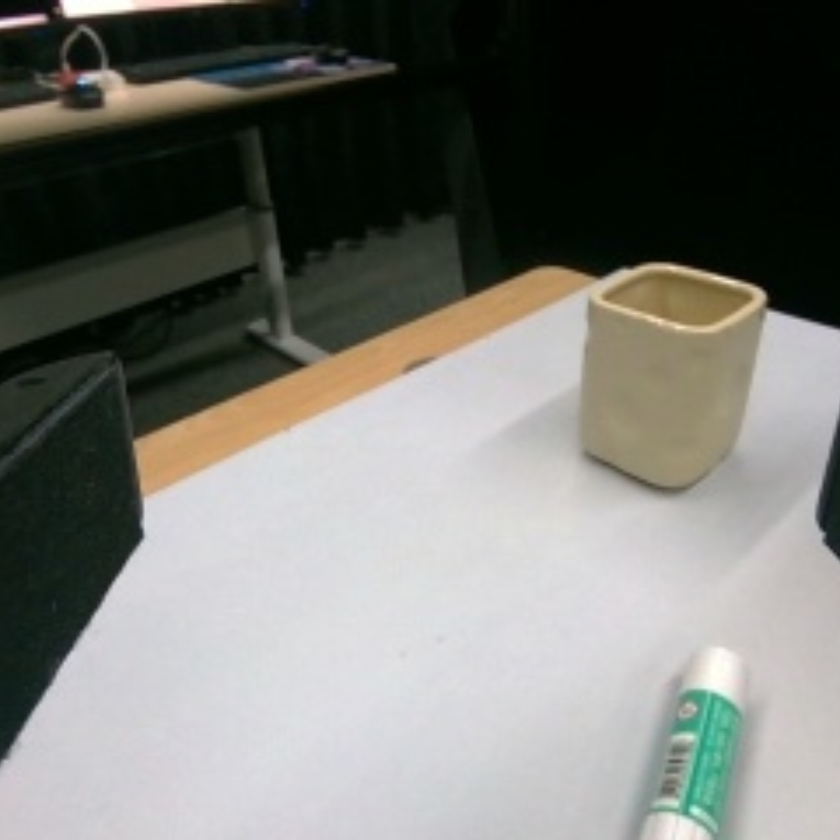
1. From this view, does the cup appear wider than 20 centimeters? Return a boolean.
false
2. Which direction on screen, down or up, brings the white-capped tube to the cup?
up
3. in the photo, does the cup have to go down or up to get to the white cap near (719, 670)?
down
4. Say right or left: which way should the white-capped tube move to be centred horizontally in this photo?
left
